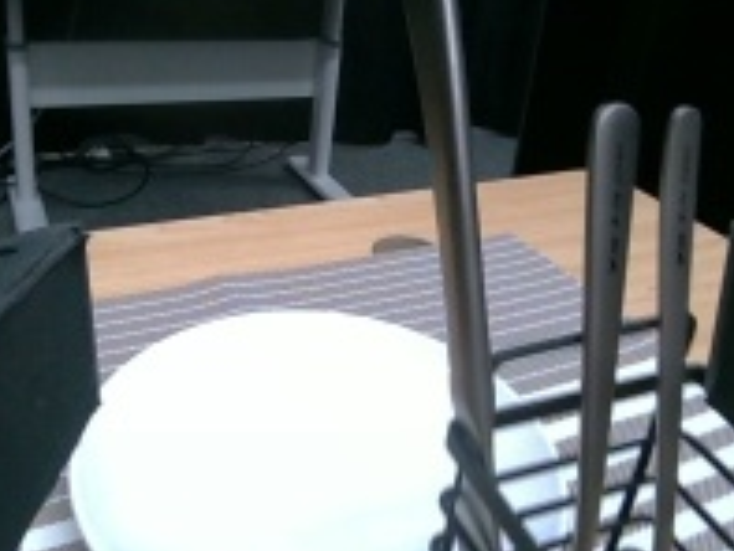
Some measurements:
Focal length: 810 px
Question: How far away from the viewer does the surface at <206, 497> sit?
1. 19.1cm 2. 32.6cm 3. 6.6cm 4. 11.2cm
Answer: 2. 32.6cm

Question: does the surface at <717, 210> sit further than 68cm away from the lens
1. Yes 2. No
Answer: 1. Yes

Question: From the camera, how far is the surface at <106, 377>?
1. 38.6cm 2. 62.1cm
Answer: 1. 38.6cm

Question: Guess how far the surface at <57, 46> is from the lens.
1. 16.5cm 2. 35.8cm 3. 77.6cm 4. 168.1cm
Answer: 4. 168.1cm

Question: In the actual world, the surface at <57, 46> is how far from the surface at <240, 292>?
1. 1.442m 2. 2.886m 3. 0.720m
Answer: 1. 1.442m

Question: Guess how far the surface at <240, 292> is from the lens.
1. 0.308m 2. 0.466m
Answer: 2. 0.466m

